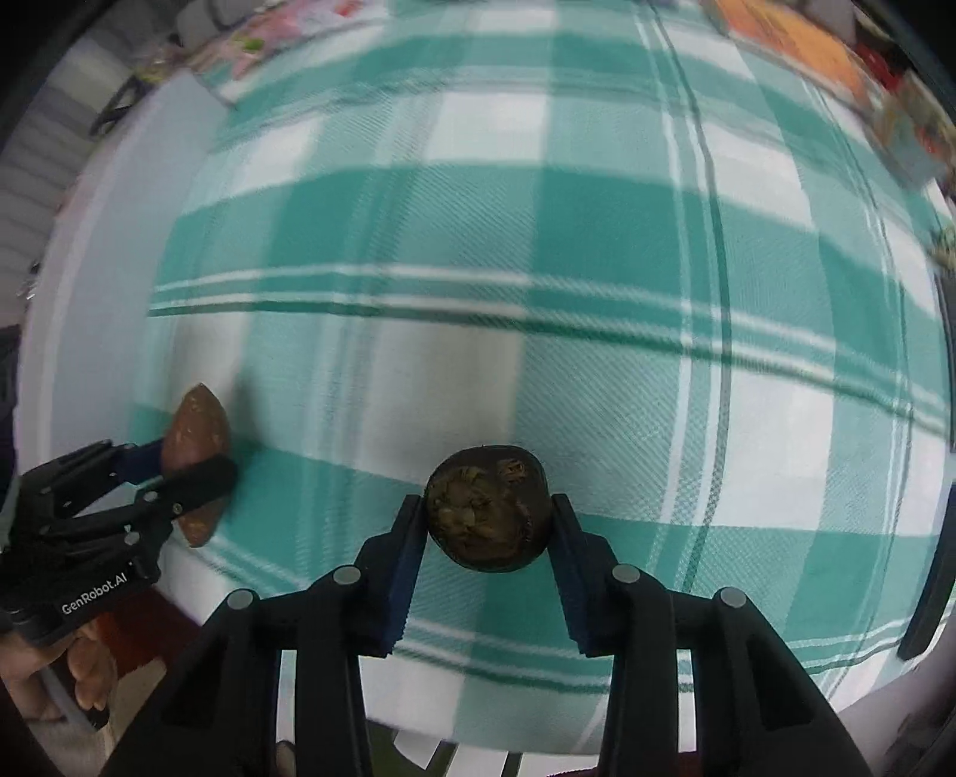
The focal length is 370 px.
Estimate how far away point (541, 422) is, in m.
0.160
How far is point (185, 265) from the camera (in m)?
0.211
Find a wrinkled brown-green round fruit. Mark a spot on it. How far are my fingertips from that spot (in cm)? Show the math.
Where the fingertips would meet: pixel (486, 512), depth ≈ 12.9 cm
Wrinkled brown-green round fruit: pixel (486, 497), depth ≈ 10.4 cm
Forward = object depth − fingertip depth = 10.4 − 12.9 = -2.5 cm
Right of the fingertips ≈ 0.0 cm
Down from the fingertips ≈ -1.2 cm
Distance = √(forward² + right² + down²) = √((-2.5)² + 0.0² + (-1.2)²) = 2.8 cm
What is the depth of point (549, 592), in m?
0.154
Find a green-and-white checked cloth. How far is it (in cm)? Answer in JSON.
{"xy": [592, 235], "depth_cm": 16.1}
